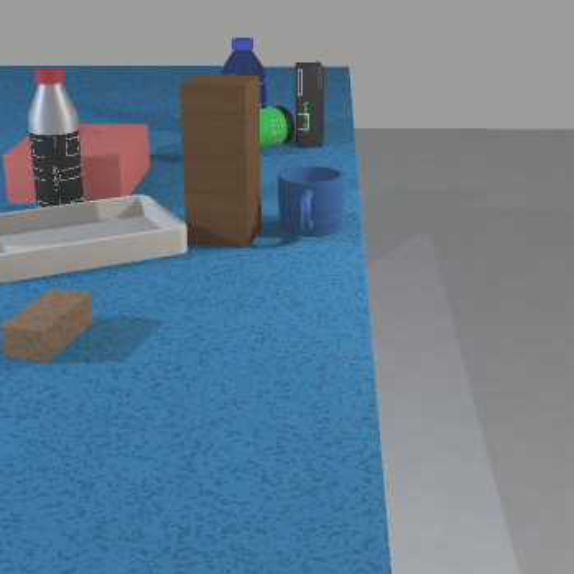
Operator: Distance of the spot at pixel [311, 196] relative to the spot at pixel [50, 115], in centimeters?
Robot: 29.5cm
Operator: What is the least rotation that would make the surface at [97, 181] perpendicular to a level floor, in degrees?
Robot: 0 deg
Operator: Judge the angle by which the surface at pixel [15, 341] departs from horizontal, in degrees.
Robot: 90 deg
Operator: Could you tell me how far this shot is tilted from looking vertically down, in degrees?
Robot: 69 deg
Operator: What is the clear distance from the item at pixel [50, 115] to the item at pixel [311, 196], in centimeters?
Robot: 22.2cm
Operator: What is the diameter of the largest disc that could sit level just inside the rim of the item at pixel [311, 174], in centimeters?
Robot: 6.3cm
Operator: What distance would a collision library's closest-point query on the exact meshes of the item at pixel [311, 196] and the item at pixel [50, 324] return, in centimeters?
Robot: 26.8cm
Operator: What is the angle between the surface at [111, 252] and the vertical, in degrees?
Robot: 0 deg
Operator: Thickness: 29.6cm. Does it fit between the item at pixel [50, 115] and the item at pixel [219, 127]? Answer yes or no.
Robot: no
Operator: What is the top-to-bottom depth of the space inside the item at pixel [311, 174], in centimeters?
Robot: 5.3cm
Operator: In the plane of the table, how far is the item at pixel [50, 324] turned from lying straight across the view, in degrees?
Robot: 74 deg
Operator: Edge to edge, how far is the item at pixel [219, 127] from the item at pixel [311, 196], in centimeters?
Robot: 2.0cm
